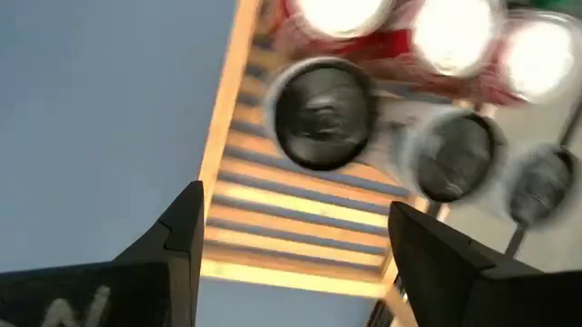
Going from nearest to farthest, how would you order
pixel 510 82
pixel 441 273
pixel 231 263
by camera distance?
pixel 441 273 < pixel 510 82 < pixel 231 263

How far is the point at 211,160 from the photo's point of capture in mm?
267

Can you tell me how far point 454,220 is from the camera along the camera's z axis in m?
0.37

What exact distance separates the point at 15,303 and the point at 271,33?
9.83 inches

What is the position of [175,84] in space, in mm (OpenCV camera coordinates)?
(-104, -72, 260)

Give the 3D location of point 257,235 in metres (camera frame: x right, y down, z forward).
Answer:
(-0.036, 0.074, 0.309)

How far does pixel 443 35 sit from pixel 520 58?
0.05 meters

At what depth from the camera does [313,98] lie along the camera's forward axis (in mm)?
129

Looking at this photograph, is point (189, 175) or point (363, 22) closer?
point (363, 22)

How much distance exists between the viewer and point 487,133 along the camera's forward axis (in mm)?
146

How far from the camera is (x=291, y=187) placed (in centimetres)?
29.9

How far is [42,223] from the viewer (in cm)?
27.0

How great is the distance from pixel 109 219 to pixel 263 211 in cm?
14.7

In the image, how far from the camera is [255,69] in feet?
0.85

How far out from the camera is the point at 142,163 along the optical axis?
0.896 ft

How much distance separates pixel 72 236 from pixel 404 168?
11.97 inches

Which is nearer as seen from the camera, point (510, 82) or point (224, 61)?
point (510, 82)

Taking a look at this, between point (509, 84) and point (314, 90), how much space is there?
0.422 feet

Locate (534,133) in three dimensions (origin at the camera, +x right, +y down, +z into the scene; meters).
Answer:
(0.297, -0.038, 0.359)

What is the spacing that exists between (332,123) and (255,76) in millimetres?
149

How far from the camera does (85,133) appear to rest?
10.14 inches

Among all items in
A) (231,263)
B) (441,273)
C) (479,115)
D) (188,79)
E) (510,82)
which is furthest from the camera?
(231,263)
